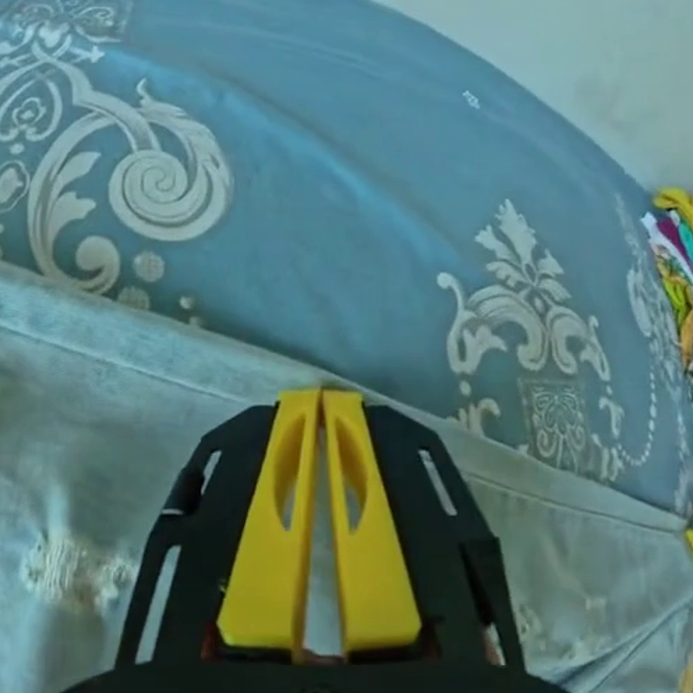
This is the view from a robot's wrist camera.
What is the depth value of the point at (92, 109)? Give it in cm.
21.7 cm

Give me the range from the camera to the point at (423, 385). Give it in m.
0.279 m

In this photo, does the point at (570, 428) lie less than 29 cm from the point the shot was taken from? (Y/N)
N

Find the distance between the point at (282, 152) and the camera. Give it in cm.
28.0 cm

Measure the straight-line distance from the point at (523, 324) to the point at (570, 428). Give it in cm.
12.1 cm

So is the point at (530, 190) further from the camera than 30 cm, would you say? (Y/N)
Y

